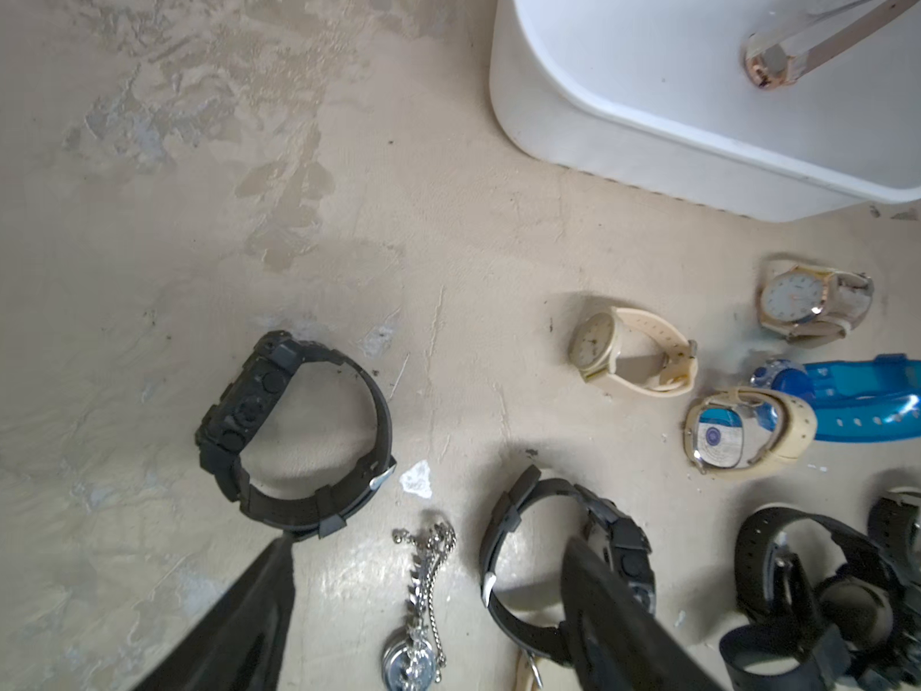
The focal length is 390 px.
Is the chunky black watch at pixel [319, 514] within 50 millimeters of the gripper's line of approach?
no
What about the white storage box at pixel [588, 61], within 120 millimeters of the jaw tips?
no
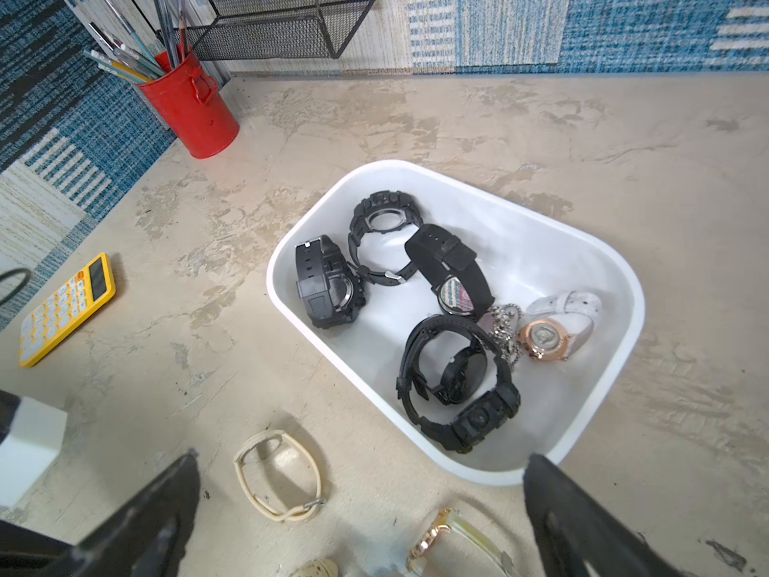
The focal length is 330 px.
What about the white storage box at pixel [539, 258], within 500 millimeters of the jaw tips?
yes
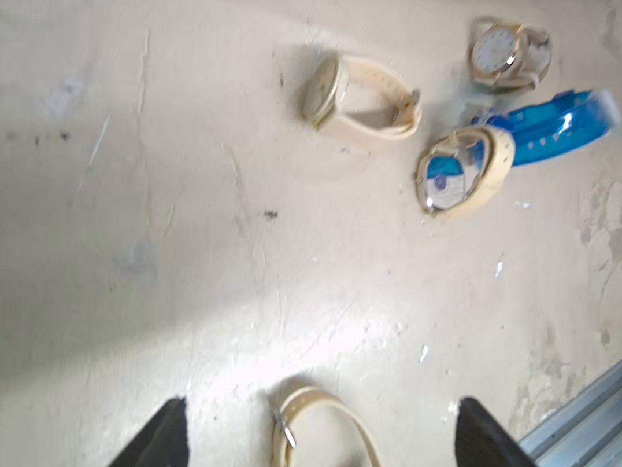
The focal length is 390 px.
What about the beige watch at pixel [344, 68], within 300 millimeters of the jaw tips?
yes
